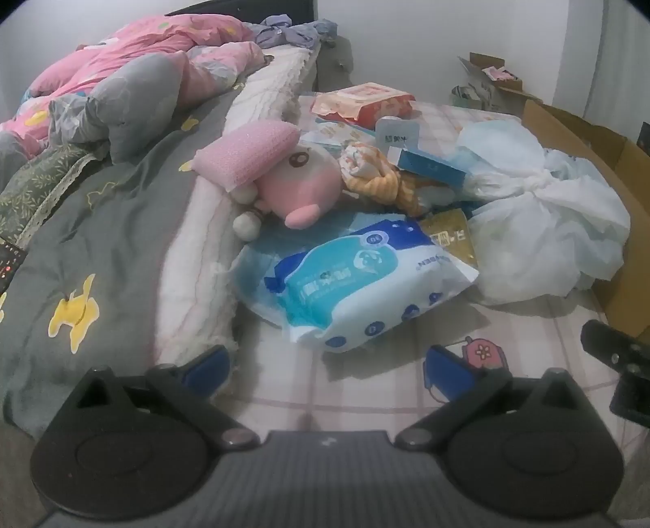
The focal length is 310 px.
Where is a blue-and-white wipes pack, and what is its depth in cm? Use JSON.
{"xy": [365, 284], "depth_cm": 19.2}
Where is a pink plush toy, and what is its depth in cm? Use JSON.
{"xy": [301, 178], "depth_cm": 27.0}
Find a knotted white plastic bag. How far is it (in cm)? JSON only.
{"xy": [539, 228], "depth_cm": 21.1}
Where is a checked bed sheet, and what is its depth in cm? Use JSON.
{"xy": [365, 390], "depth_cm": 20.9}
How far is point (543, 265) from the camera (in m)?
0.21
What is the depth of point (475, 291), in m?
0.25
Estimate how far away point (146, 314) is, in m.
0.18
